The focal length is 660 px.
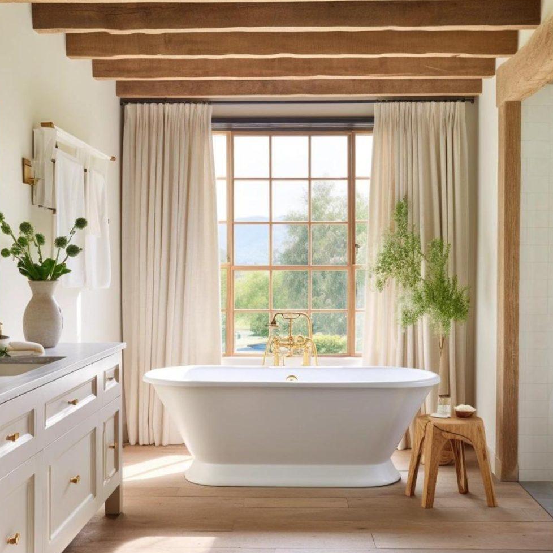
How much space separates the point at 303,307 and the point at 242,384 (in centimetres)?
136

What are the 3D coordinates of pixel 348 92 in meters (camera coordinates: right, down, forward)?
(0.49, -1.25, 4.48)

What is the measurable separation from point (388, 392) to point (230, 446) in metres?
0.97

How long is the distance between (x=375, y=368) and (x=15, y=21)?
295cm

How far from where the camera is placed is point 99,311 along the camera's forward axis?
4.31m

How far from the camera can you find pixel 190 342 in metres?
4.71

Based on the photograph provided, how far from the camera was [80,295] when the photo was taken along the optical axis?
396cm

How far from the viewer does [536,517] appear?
11.0 ft

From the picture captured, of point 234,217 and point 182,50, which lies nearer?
point 182,50

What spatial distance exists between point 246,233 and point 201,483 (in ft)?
6.23

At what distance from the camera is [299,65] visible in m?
4.09

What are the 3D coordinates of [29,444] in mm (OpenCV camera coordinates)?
(-814, 553, 2160)

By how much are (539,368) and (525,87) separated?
64.3 inches

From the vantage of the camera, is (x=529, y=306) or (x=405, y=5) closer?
(x=405, y=5)

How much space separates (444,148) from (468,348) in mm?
1433

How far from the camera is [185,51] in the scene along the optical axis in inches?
145

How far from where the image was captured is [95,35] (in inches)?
146

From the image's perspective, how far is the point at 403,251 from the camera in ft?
14.7

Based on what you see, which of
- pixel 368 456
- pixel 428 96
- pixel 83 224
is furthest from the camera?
pixel 428 96

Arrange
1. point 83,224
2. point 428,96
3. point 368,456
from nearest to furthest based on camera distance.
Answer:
point 83,224 < point 368,456 < point 428,96

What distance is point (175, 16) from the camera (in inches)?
131

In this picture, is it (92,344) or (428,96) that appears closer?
(92,344)

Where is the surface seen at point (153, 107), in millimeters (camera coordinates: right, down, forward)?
(-884, -1214, 4725)
